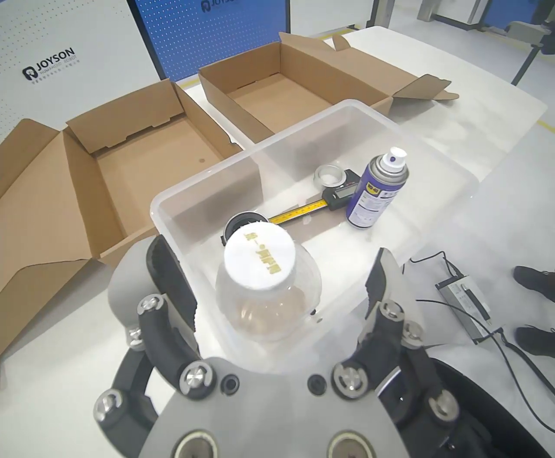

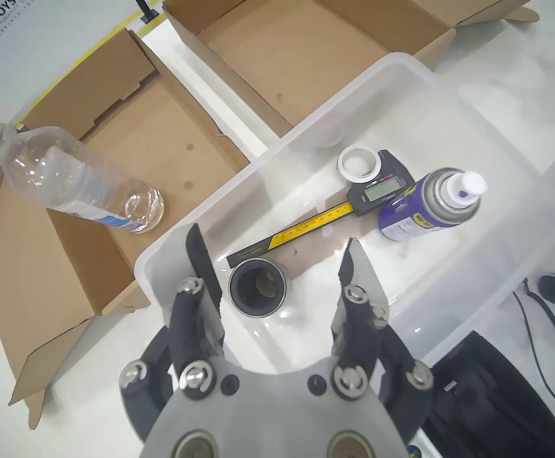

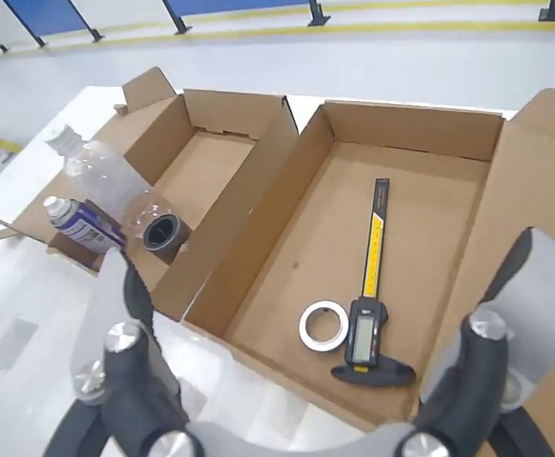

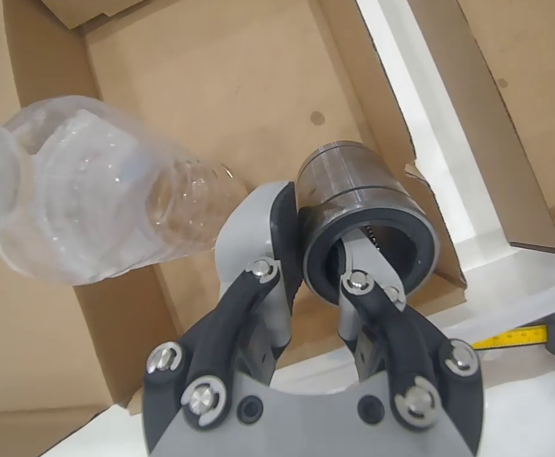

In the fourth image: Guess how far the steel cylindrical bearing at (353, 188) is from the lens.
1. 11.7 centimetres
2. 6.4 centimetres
1

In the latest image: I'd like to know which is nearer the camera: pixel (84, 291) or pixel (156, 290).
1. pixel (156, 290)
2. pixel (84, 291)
2

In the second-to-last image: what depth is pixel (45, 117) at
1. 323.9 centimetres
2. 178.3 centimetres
1

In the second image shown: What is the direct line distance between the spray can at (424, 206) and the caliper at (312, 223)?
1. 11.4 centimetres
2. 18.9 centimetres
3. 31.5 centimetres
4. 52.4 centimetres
1

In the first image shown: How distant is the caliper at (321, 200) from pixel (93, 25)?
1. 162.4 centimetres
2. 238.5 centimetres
2

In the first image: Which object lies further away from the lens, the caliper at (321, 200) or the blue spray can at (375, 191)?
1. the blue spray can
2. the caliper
2

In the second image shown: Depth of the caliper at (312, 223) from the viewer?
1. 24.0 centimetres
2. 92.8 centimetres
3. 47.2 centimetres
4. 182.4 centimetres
1

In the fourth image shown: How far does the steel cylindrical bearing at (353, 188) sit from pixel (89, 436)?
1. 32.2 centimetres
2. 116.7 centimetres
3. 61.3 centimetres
1

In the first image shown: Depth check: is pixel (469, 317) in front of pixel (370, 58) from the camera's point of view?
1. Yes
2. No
2

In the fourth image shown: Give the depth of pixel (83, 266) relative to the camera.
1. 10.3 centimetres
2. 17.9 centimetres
1

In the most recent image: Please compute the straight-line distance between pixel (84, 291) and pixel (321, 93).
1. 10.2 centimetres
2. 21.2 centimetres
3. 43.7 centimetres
2

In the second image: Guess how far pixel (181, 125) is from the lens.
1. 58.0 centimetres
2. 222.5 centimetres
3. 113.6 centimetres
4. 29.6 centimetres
4

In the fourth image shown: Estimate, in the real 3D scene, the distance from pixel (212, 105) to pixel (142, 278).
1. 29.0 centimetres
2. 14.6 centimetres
2

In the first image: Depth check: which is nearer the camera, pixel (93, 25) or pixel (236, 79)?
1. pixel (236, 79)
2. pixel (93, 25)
1

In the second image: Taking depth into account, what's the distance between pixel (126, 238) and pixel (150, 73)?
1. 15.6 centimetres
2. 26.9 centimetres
2

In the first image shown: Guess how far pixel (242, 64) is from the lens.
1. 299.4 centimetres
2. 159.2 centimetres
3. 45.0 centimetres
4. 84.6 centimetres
3

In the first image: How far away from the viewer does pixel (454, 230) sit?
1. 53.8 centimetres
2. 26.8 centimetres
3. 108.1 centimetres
3

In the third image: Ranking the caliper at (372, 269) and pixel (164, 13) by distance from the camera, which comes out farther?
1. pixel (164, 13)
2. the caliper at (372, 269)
1

